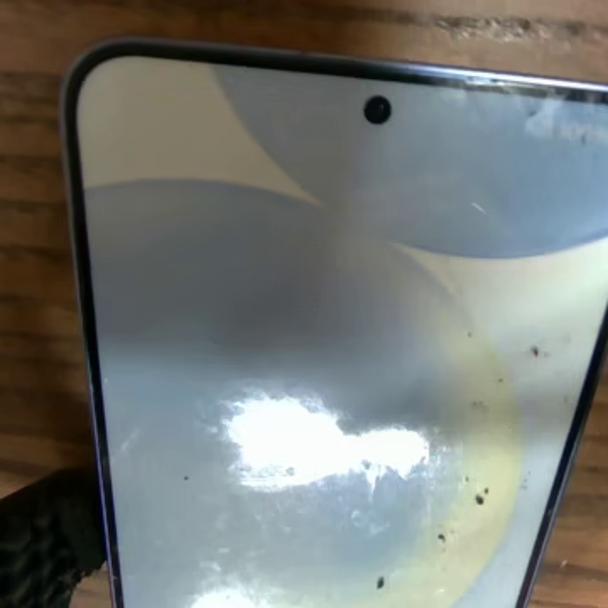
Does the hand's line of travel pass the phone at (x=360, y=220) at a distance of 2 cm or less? no
